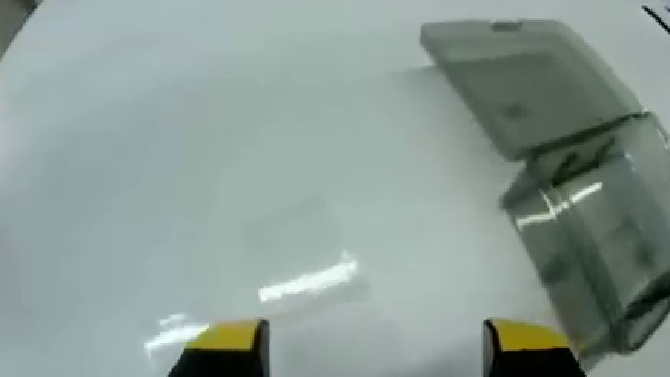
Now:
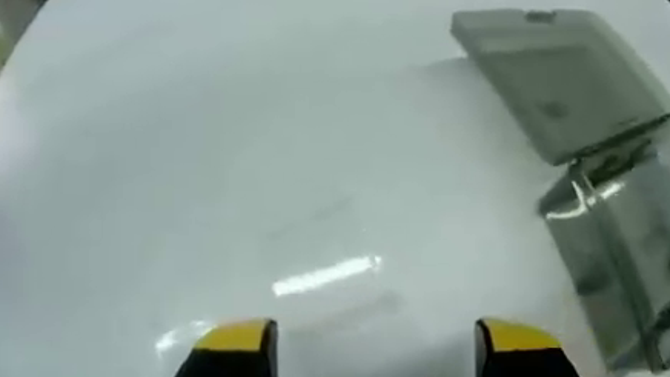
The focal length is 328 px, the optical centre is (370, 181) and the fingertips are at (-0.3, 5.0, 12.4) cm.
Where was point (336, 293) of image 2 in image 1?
[318, 294]
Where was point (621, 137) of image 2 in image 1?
[582, 135]
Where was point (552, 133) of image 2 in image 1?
[511, 132]
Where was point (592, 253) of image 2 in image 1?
[556, 245]
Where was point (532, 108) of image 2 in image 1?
[493, 111]
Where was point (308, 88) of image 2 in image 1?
[288, 98]
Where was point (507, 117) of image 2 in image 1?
[473, 122]
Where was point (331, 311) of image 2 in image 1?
[313, 312]
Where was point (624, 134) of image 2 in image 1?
[585, 132]
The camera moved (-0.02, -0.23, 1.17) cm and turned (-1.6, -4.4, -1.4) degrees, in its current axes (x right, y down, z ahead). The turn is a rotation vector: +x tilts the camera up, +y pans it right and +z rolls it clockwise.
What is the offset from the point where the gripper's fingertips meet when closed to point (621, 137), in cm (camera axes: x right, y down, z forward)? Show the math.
In image 1: (582, 135)
Lens distortion: too large to triangulate
Estimated depth ~ 15.2 cm
Right of the camera ~ 15.0 cm
Down from the camera ~ -2.6 cm
Offset = (right, down, depth) - fingertips = (15.0, -2.6, 15.2) - (-0.3, 5.0, 12.4) = (15.3, -7.6, 2.8) cm
Is that point where the fingertips would close? no
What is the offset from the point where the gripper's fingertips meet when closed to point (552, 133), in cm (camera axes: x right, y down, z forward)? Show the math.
In image 1: (511, 132)
Lens distortion: too large to triangulate
Estimated depth ~ 15.2 cm
Right of the camera ~ 9.6 cm
Down from the camera ~ -2.6 cm
Offset = (right, down, depth) - fingertips = (9.6, -2.6, 15.2) - (-0.3, 5.0, 12.4) = (9.9, -7.6, 2.8) cm
Is that point where the fingertips would close? no
